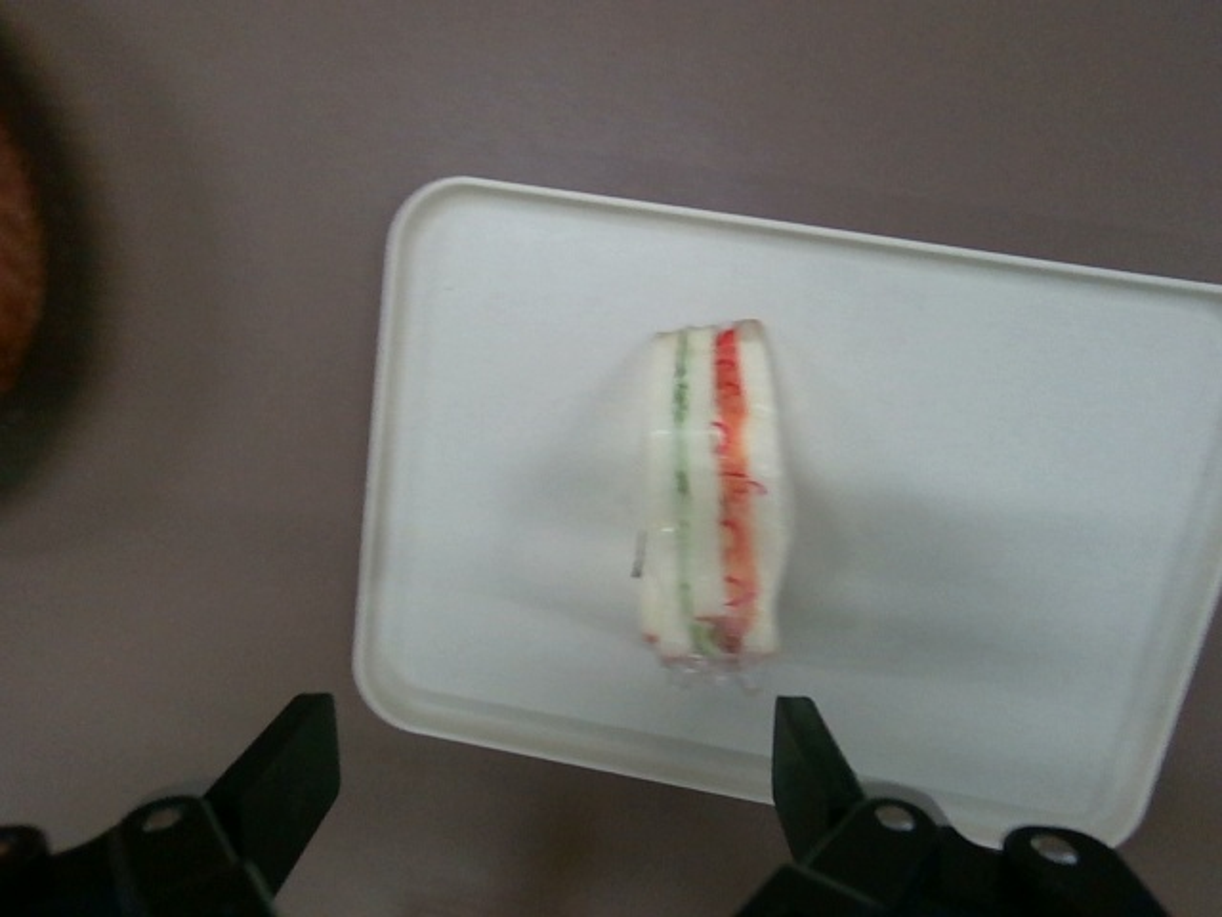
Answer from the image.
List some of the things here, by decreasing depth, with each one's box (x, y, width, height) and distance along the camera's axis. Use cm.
white tray: [355, 180, 867, 662], 33.5 cm
wrapped sandwich: [640, 321, 150, 351], 25.9 cm

